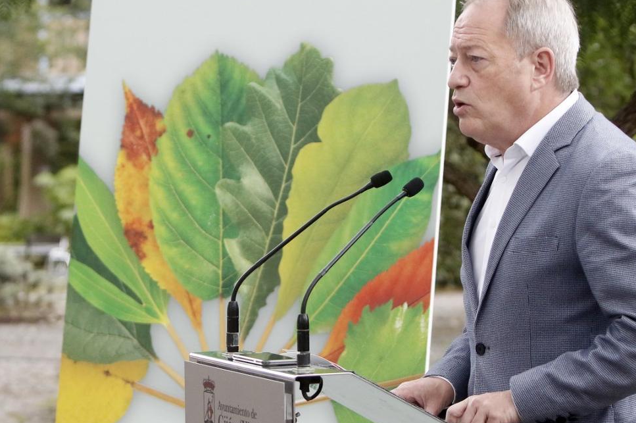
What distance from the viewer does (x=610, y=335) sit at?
3.04 m

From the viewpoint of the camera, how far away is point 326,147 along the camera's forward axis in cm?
541

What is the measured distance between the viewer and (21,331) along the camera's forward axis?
2048cm

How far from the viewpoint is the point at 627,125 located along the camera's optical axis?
7.30 metres

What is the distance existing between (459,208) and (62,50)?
2280 centimetres

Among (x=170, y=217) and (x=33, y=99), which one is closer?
(x=170, y=217)

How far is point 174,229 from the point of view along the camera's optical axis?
5.71 m

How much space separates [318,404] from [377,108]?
0.83 metres

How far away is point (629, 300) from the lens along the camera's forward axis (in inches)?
119

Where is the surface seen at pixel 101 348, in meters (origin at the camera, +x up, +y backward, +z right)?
(-0.41, -5.78, -0.65)

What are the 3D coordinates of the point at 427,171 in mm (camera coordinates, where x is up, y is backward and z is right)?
(107, -5166, 293)

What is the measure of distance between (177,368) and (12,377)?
36.9ft

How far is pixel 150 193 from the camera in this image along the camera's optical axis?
5789mm

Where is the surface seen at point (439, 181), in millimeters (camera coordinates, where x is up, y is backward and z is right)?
(79, -5162, 323)

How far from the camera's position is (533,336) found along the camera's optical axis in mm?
3291

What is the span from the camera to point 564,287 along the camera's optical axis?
3.22m

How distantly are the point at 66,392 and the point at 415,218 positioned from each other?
129cm

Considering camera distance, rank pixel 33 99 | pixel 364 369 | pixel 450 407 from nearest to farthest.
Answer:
pixel 450 407 < pixel 364 369 < pixel 33 99

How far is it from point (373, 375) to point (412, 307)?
218 millimetres

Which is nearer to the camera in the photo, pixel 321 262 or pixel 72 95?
pixel 321 262

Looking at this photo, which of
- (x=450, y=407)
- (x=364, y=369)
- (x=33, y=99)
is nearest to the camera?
(x=450, y=407)

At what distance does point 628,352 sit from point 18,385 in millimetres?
13417
